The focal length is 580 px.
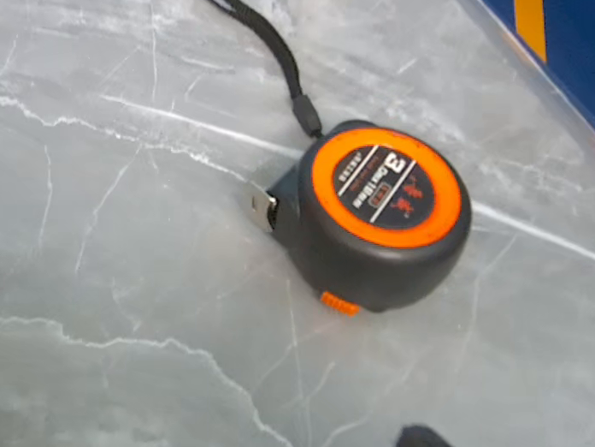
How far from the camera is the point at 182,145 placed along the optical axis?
238 millimetres

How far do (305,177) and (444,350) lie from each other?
0.232ft

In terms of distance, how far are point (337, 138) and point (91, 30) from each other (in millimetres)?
132

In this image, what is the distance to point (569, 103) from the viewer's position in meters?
0.376

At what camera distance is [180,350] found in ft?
0.649

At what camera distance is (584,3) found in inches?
14.01

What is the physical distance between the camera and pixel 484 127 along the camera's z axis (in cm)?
28.1

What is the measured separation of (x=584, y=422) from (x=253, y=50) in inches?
6.82

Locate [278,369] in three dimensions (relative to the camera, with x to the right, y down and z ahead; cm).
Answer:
(-0.9, 4.4, 20.5)

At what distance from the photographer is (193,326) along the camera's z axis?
20.3 centimetres

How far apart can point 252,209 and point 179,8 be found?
0.113 m

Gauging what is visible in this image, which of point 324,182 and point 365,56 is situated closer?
point 324,182

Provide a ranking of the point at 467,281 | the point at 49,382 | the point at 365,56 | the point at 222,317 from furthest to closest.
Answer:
the point at 365,56
the point at 467,281
the point at 222,317
the point at 49,382

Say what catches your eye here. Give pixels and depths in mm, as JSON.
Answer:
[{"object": "tape measure", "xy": [375, 212], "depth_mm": 200}]

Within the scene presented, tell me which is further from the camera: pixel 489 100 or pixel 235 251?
pixel 489 100

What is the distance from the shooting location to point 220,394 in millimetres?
195

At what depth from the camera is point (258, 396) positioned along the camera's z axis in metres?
0.199

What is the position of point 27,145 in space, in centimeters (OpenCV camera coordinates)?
(-10.9, -2.8, 21.8)
